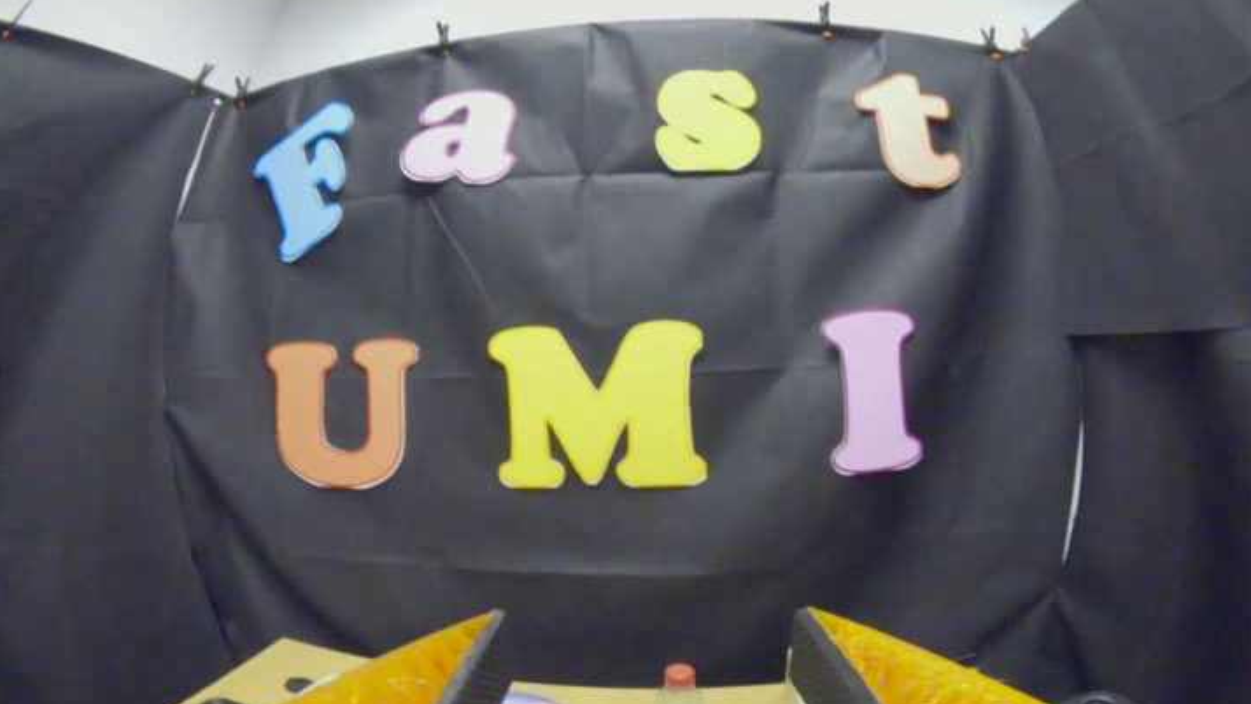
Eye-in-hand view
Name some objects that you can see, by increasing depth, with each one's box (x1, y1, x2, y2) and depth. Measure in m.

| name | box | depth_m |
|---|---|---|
| purple foam letter | [822, 308, 922, 476] | 0.864 |
| black curtain | [168, 21, 1076, 685] | 0.871 |
| yellow foam letter | [655, 70, 762, 172] | 0.874 |
| blue foam letter | [254, 102, 354, 263] | 0.879 |
| yellow foam letter | [487, 320, 708, 489] | 0.880 |

